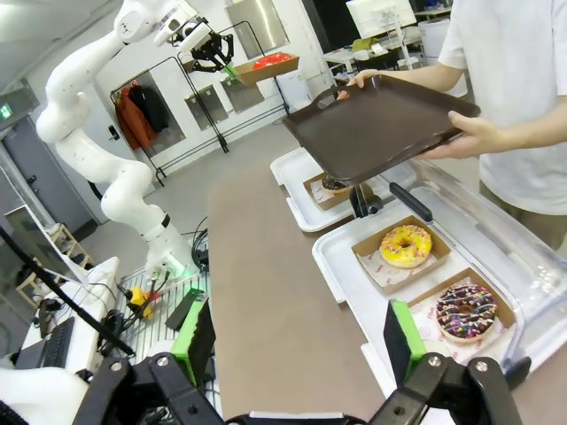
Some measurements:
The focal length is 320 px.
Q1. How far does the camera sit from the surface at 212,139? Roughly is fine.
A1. 4.1 m

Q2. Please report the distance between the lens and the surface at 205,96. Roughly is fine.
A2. 3.8 m

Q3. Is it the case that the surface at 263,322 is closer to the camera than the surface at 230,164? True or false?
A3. True

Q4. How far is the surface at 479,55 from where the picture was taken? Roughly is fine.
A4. 0.5 m

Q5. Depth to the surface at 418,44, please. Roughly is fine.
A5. 3.0 m

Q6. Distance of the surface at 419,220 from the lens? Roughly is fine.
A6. 0.6 m

